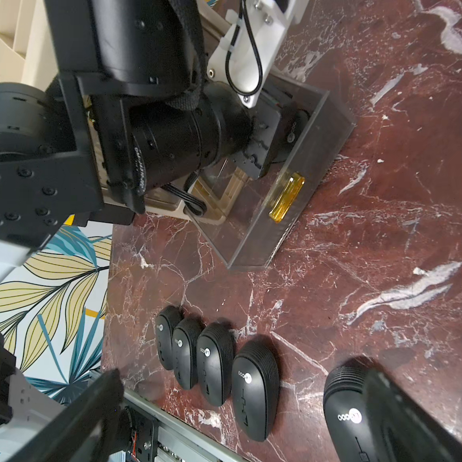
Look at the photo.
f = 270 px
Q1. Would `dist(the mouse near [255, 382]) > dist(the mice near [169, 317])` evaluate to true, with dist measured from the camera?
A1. no

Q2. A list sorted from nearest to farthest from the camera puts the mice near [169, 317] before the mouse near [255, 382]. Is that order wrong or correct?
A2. wrong

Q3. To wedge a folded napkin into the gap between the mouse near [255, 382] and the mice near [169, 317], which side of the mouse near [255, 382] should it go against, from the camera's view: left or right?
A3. left

